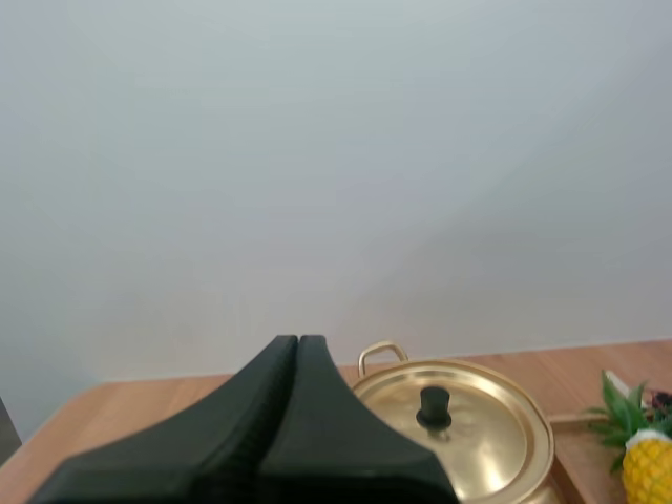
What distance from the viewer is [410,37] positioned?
16.49 inches

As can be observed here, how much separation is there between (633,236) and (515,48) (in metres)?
0.27

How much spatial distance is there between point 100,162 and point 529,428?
0.49 m

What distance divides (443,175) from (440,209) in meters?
0.04

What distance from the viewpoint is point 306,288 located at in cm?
50.6

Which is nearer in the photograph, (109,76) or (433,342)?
(109,76)

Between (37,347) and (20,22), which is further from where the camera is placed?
(37,347)

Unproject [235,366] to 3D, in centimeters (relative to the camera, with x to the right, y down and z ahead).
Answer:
(-13.9, 16.0, 54.0)

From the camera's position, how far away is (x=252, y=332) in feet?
1.72

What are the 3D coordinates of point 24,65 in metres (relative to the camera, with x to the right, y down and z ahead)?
(-0.328, -0.188, 0.422)

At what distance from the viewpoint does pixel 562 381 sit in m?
0.47

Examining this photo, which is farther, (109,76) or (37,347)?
(37,347)

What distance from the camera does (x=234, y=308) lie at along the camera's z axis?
1.684 feet

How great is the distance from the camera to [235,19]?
41.2 cm

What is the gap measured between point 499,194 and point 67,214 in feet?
1.64

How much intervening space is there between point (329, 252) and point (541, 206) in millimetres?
254

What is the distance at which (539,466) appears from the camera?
277mm

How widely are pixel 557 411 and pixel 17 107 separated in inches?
25.87

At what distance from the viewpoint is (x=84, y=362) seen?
0.54 meters

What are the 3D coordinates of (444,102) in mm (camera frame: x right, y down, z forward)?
(111, -155, 439)

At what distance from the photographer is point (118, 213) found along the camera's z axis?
18.61 inches
